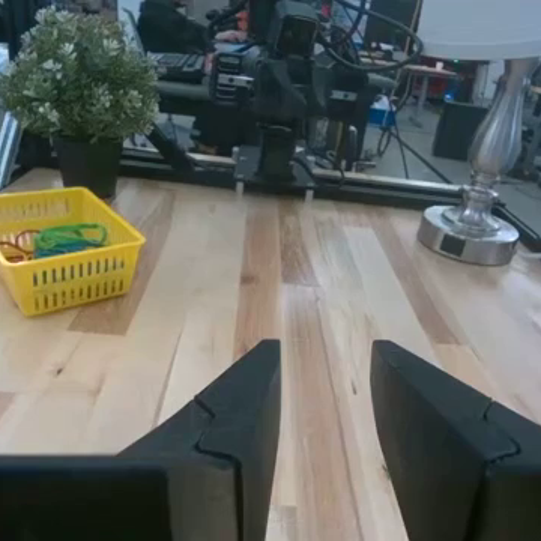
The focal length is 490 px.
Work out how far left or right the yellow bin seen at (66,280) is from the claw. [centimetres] Approximately 18.5 centimetres to the left.
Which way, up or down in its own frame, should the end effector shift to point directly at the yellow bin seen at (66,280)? To aim directly at the yellow bin seen at (66,280), the end effector must shift, in its own frame, down.
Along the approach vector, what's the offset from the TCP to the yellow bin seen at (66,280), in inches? The yellow bin seen at (66,280) is 10.6 inches ahead.
